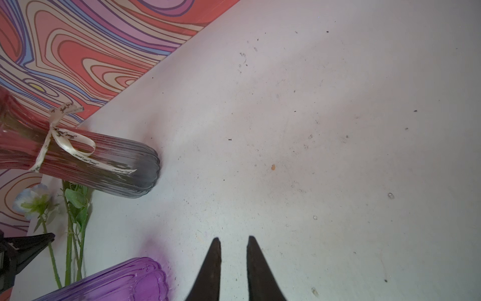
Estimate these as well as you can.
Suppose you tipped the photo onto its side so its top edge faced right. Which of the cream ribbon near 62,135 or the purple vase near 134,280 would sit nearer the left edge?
the purple vase
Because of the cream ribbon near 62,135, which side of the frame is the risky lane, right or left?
left
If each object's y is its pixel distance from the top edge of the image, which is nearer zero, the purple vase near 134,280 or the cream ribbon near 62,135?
the cream ribbon
